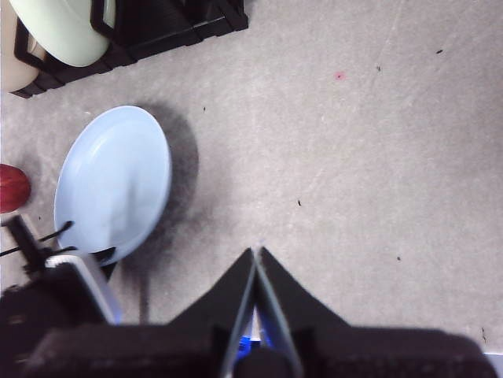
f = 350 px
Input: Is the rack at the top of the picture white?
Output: No, it's black.
Input: What is the lateral distance, with direction, from the gripper tips to the blue plate near (113, 180), in m?
Output: left 0.186
Input: Camera view: the black plate rack near (169, 24) left or right of the gripper?
Output: left
Input: What's the depth of the pale green plate near (59, 27) in this frame, in m? Leave out the unit.
Output: 0.367
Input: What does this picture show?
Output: A robot gripper is over a grey surface with a pale blue plate, part of a red rounded object, and a black rack holding plates at the top left.
Input: With 0.79 m more along my pointing direction, would I still be short of the blue plate near (113, 180)? (Y/N)
Output: N
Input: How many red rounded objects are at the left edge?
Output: One.
